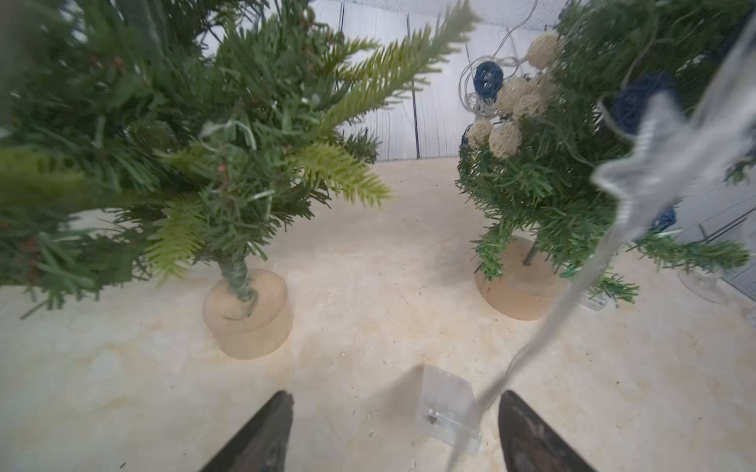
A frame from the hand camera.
[INFO] the white wicker ball located at x=505, y=138 in-plane gripper correction: 10.8 centimetres to the right / 6.4 centimetres up
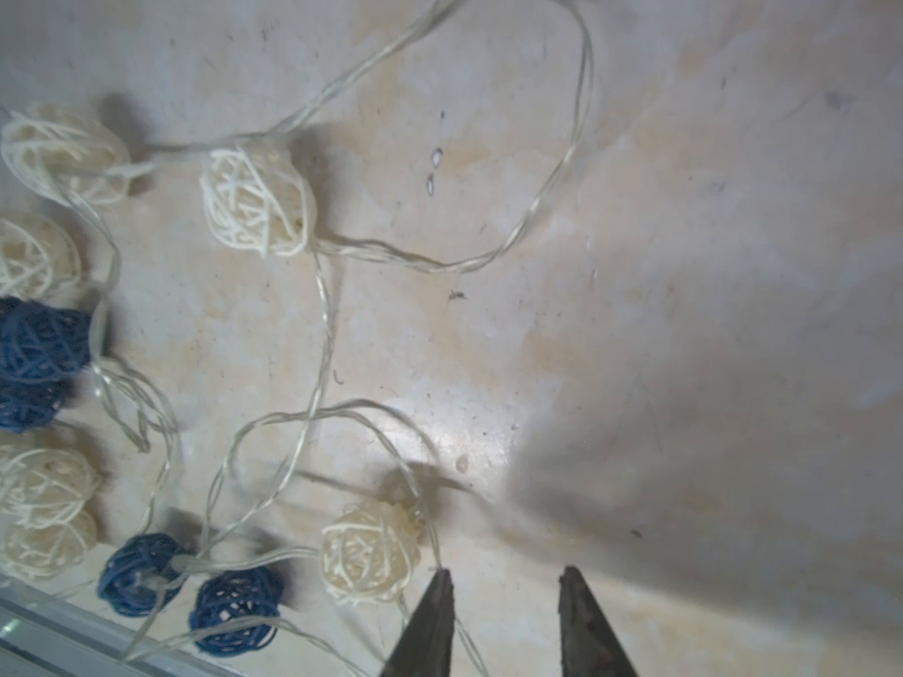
[INFO] the white ball located at x=257, y=193 in-plane gripper correction: 6.5 centimetres to the left / 8.0 centimetres up
